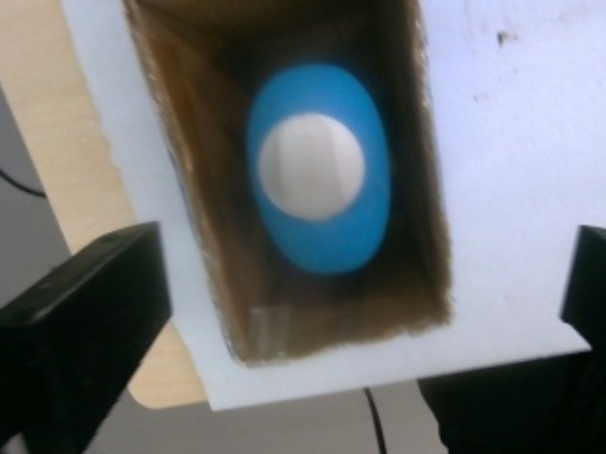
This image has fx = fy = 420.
Depth comparison of the spot at pixel [555, 304] and the box @ [195, 185]: the farther is the spot at pixel [555, 304].
Depth comparison of the spot at pixel [124, 204] and the bottle @ [320, 166]: the farther is the spot at pixel [124, 204].
Depth comparison of the spot at pixel [220, 422] and the spot at pixel [129, 124]: the farther is the spot at pixel [220, 422].
Depth comparison of the spot at pixel [339, 241] and the spot at pixel [229, 424]: the farther is the spot at pixel [229, 424].
Straight-line distance, the box @ [195, 185] to the spot at pixel [229, 424]: 110.6cm.
The picture puts the spot at pixel [605, 143] at a depth of 29.1cm.
The bottle @ [320, 166] and the spot at pixel [605, 143] sit about 27.8cm from each other.
In the real scene, the spot at pixel [555, 304] and the spot at pixel [129, 124] are separated by 36.8cm, point to point.
